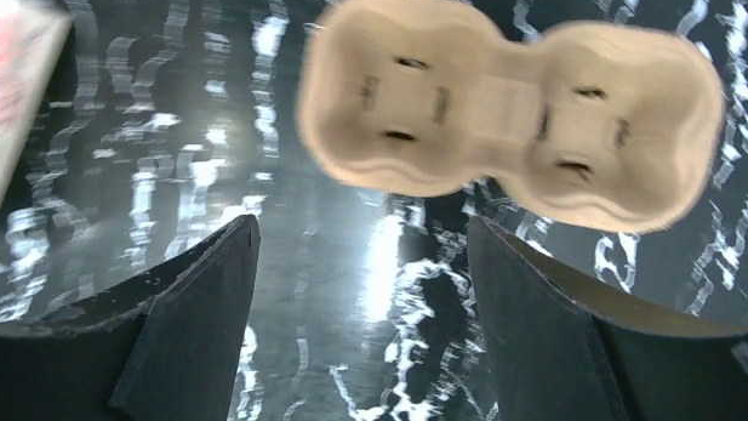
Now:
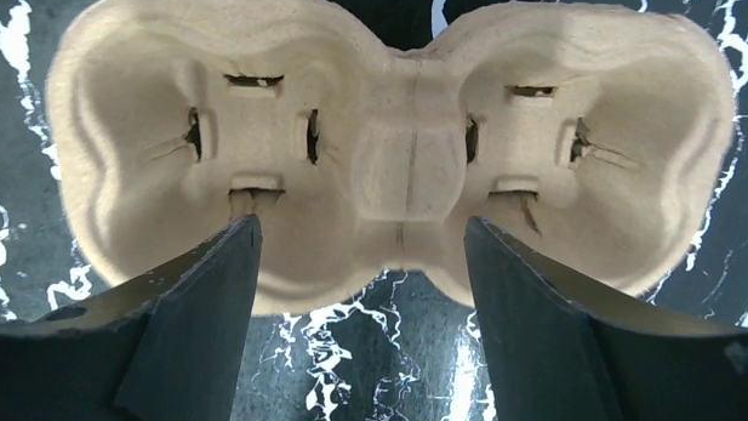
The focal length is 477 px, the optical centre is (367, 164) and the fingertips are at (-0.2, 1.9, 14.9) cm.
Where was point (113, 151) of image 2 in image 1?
[341, 74]
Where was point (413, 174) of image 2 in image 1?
[509, 109]
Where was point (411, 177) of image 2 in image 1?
[507, 111]
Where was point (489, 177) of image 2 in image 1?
[555, 150]
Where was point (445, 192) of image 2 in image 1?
[527, 123]
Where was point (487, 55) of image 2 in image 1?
[562, 47]
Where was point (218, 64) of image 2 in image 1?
[399, 45]
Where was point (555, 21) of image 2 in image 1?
[604, 31]
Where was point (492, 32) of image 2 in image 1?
[566, 33]
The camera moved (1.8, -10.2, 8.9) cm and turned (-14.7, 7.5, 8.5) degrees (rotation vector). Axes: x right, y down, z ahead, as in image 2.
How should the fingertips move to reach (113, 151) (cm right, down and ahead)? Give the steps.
Match in image 1: (341, 74)
Lens distortion: small
Corrected for the turn = (341, 74) rotated by (14.7, -7.5, -8.5) degrees = (248, -55)
Disparity in y = -55 - 151 = -206 px
Pixels from centre = -55 - 164 = -219 px
Depth = (focal length * move down - pixels from centre * move ahead) / disparity = (477 * (-10.2) - (-219) * 8.9) / (-206) = (-4865.4 - (-1949.1)) / (-206) = -2916.3 / (-206) = 14.2 cm
Right of the camera = (x - centre x) * depth / focal length = (113 - 367) * 14.2 / 477 = -7.6 cm
Down from the camera = (y - centre y) * depth / focal length = (151 - 164) * 14.2 / 477 = -0.4 cm
Offset = (right, down, depth) - fingertips = (-7.6, -0.4, 14.2) - (-0.2, 1.9, 14.9) = (-7.4, -2.3, -0.7) cm
Would closing now pinch that exact spot? no
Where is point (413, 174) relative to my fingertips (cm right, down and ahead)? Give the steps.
Match in image 1: (509, 109)
Lens distortion: small
Corrected for the turn = (509, 109) rotated by (14.7, -7.5, -8.5) degrees = (431, -35)
Disparity in y = -35 - 174 = -209 px
Pixels from centre = -35 - 164 = -199 px
Depth = (focal length * move down - pixels from centre * move ahead) / disparity = (477 * (-10.2) - (-199) * 8.9) / (-209) = (-4865.4 - (-1771.1)) / (-209) = -3094.3 / (-209) = 14.8 cm
Right of the camera = (x - centre x) * depth / focal length = (413 - 367) * 14.8 / 477 = 1.4 cm
Down from the camera = (y - centre y) * depth / focal length = (174 - 164) * 14.8 / 477 = 0.3 cm
Offset = (right, down, depth) - fingertips = (1.4, 0.3, 14.8) - (-0.2, 1.9, 14.9) = (1.6, -1.6, -0.1) cm
Would closing now pinch that exact spot? maybe
